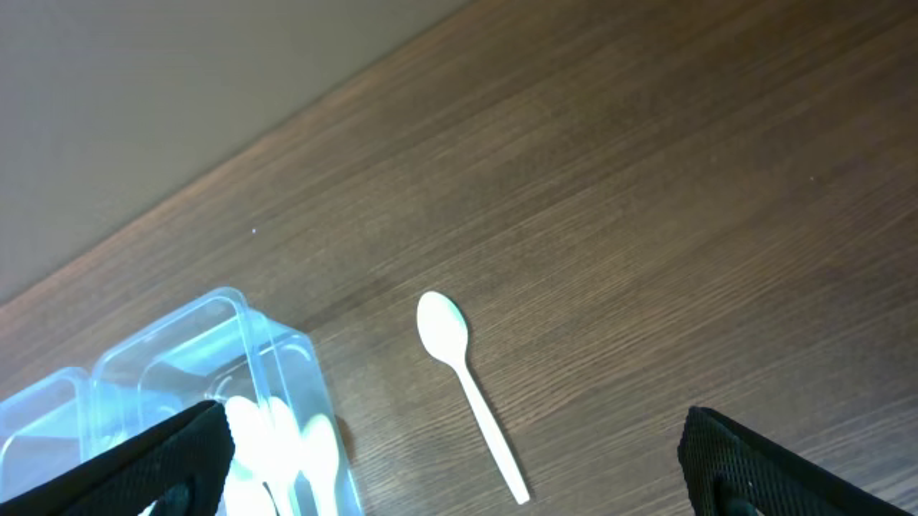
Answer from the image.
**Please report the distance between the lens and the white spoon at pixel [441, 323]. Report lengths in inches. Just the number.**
14.6

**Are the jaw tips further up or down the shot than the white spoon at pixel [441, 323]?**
down

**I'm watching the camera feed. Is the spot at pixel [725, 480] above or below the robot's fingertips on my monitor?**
below

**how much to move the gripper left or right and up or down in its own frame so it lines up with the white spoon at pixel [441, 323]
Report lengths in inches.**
0.5 left, then 5.2 down

